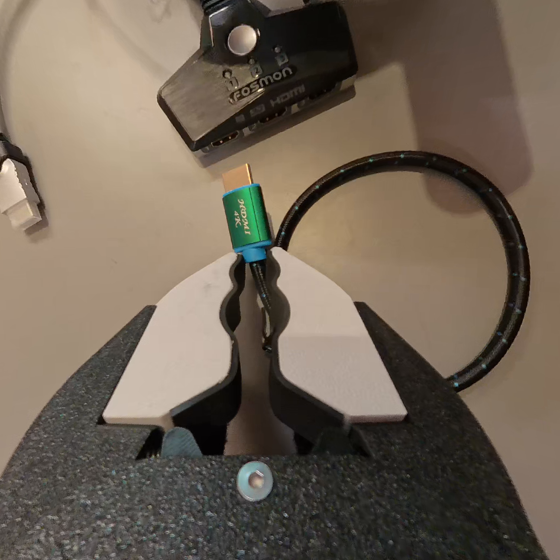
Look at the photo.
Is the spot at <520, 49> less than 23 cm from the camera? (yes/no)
Yes
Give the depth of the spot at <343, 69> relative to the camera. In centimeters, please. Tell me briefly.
Estimated at 14.1 cm.
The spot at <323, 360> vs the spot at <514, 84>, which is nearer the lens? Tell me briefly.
the spot at <323, 360>
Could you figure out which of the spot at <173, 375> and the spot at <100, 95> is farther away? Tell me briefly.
The spot at <100, 95>, I'd say.
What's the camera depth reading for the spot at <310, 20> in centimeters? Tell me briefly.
Around 14.1 cm.
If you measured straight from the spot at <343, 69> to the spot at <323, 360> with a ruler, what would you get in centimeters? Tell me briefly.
They're about 13.6 cm apart.
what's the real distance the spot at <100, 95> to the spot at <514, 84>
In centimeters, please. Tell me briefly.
Straight line: 21.8 cm.
